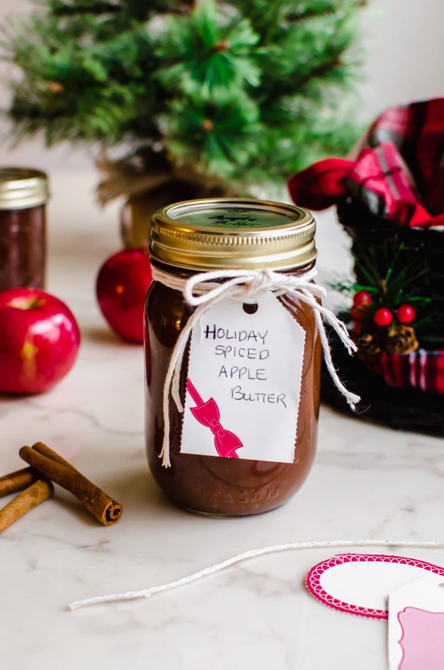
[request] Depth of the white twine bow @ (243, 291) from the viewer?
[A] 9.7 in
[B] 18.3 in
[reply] [B]
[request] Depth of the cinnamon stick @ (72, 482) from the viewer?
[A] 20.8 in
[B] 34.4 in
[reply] [A]
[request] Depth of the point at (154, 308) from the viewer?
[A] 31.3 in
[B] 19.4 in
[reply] [B]
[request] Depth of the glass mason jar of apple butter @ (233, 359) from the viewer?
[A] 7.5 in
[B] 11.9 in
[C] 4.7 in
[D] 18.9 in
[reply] [D]
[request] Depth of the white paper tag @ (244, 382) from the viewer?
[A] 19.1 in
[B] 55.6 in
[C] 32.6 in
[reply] [A]
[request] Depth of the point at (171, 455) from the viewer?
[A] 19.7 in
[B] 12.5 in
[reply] [A]
